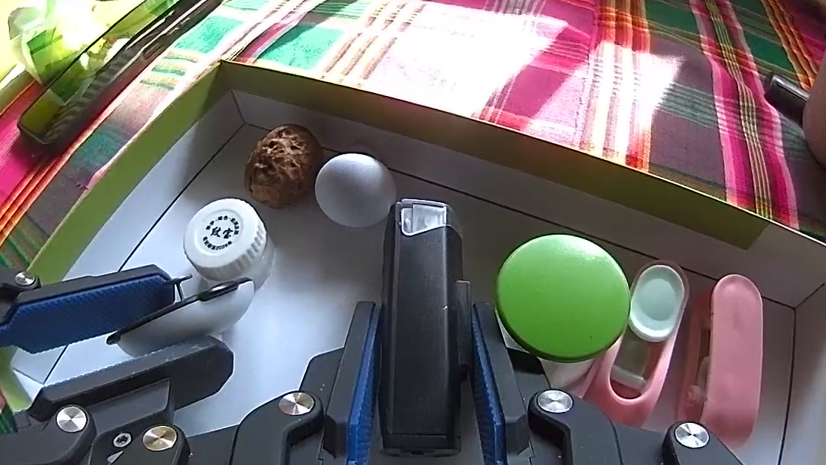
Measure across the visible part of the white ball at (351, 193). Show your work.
True size ≈ 2.4 cm
Edges: (335, 221), (374, 158)
Size in the image = √((374 - 335)² + (221 - 158)²) = 74 px
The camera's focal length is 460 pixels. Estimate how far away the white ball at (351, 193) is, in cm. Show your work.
Distance from the camera = focal length × true size / size in the image = 460 × 2.4 / 74 = 14.9 cm
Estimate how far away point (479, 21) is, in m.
0.232
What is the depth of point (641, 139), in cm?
17.4
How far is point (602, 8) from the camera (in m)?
0.244
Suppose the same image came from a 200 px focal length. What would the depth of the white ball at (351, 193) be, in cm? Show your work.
Distance from the camera = focal length × true size / size in the image = 200 × 2.4 / 74 = 6.5 cm
